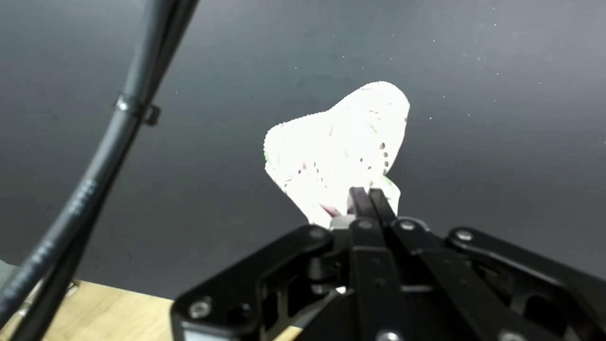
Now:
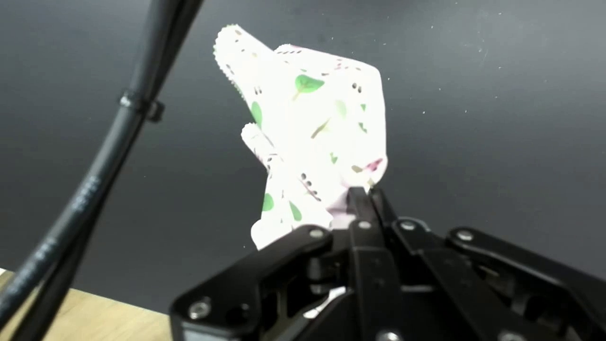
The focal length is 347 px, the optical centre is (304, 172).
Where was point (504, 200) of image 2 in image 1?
[507, 191]
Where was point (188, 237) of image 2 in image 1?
[225, 240]
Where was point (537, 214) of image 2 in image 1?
[537, 202]
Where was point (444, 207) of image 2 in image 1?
[453, 200]
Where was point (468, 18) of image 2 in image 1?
[465, 30]
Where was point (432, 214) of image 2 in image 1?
[442, 208]
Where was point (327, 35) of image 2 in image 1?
[338, 53]
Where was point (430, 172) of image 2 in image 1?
[438, 170]
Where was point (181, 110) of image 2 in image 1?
[211, 128]
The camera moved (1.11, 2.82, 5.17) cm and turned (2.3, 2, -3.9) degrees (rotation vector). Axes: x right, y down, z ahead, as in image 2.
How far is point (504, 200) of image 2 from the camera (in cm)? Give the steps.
Match in image 1: (507, 191)
Lens distortion: small
With the camera's turn undone = (507, 191) rotated by (-2.3, -2, 3.9) degrees = (490, 218)
Shift in y = 218 - 200 = 18 px
Pixels from centre = 218 - 172 = 46 px
Depth = (focal length × move down - pixels from centre × move ahead) / shift = (347 × 2.82 - 46 × 5.17) / 18 = (978.54 - 237.82) / 18 = 740.72 / 18 = 41.2 cm
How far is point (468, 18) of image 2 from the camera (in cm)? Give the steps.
Match in image 1: (465, 30)
Lens distortion: small
With the camera's turn undone = (465, 30) rotated by (-2.3, -2, 3.9) degrees = (457, 59)
Shift in y = 59 - 18 = 41 px
Pixels from centre = 59 - 172 = -113 px
Depth = (focal length × move down - pixels from centre × move ahead) / shift = (347 × 2.82 - (-113) × 5.17) / 41 = (978.54 - (-584.21)) / 41 = 1562.75 / 41 = 38.1 cm
